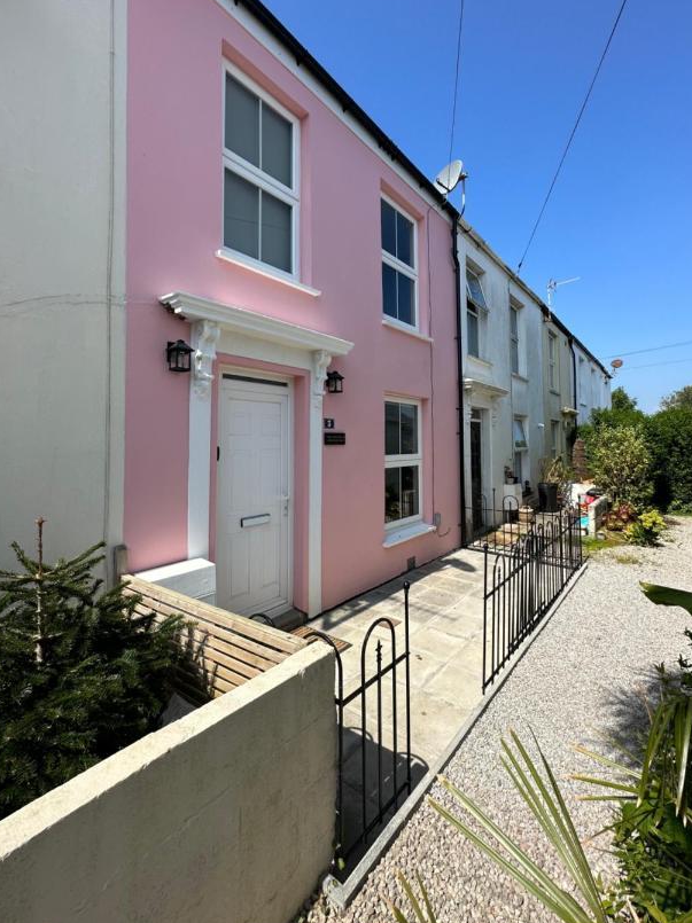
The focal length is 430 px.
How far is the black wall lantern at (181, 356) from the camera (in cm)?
367.6
